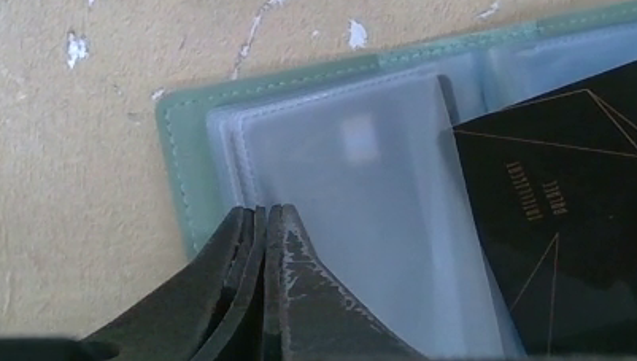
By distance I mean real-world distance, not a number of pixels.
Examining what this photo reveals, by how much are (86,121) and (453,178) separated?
0.095m

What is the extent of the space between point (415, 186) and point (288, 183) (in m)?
0.034

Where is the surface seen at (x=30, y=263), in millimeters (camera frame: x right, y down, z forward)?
(-71, 20, 170)

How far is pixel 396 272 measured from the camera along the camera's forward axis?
0.184 meters

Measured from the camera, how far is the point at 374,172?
18.0cm

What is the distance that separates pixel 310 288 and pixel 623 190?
8.8 centimetres

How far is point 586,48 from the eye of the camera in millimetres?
185

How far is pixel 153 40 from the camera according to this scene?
0.551 ft

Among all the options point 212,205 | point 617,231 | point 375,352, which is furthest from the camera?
point 212,205

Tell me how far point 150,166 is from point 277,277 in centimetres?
8.2

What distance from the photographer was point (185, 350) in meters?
0.073

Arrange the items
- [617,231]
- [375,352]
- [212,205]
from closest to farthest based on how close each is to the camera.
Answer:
[375,352] → [617,231] → [212,205]

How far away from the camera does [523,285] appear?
6.70 inches

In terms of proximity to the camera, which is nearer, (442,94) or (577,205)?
(577,205)

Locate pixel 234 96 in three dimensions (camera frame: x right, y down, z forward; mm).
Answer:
(-22, -22, 173)

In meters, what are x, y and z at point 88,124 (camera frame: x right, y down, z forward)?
(-0.057, -0.014, 0.168)

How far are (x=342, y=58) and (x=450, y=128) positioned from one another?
1.34 inches

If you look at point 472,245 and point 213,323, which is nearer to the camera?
point 213,323

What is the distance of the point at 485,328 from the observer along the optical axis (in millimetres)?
188

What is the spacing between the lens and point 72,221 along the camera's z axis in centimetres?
17.0

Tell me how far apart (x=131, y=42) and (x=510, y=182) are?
9.9 centimetres

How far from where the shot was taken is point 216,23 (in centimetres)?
17.0
